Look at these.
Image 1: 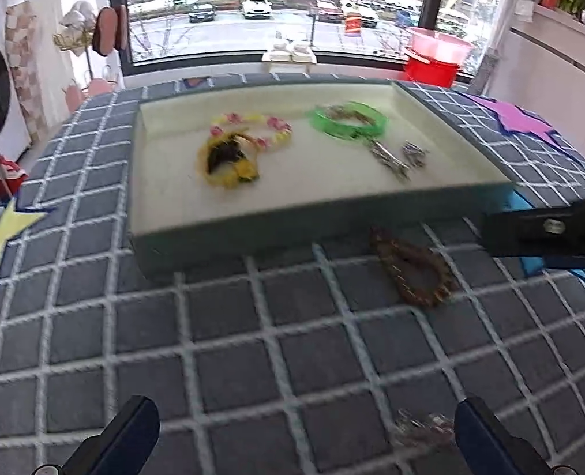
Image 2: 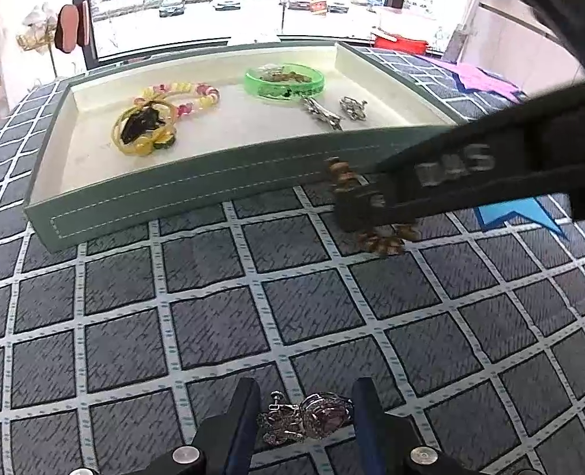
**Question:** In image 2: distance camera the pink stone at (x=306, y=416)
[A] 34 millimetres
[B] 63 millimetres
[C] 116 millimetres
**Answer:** [C]

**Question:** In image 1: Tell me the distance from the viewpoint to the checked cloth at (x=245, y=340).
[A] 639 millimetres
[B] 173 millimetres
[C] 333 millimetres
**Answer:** [B]

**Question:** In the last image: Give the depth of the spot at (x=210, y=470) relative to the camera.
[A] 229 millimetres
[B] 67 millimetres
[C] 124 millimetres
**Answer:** [B]

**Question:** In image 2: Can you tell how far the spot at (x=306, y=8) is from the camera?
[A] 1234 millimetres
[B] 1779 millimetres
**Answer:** [B]

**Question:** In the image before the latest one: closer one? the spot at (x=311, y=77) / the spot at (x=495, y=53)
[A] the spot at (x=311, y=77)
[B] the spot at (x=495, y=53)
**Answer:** [A]

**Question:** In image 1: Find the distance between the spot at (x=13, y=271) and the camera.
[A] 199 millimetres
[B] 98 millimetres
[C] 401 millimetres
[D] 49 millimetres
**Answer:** [A]

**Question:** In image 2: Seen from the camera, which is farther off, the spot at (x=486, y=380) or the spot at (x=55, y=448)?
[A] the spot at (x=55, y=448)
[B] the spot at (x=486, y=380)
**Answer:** [B]

